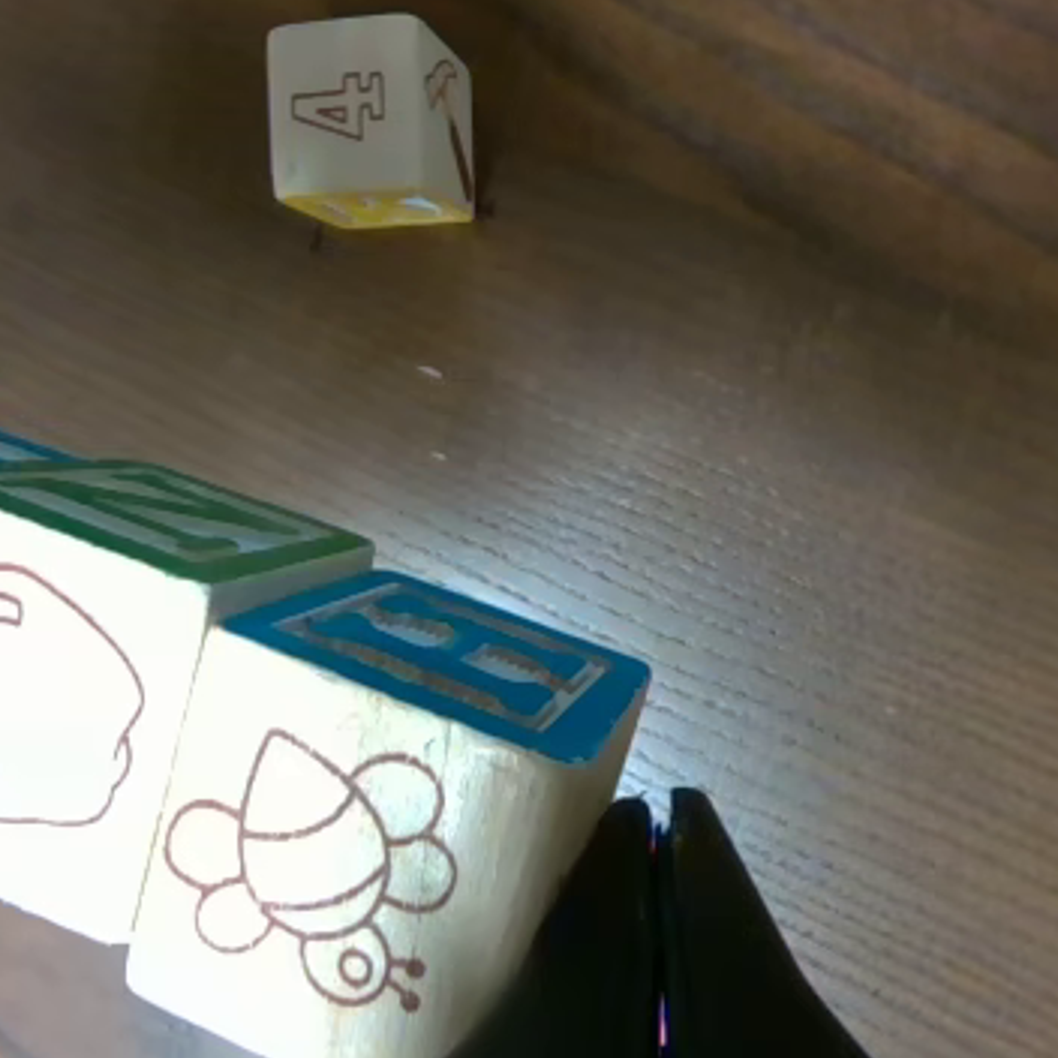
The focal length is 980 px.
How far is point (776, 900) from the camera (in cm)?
20.1
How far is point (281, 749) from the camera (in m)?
0.08
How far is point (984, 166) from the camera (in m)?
0.18
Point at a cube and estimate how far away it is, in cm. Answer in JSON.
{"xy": [368, 82], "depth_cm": 16.8}
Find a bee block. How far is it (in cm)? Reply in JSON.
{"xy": [410, 722], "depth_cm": 7.5}
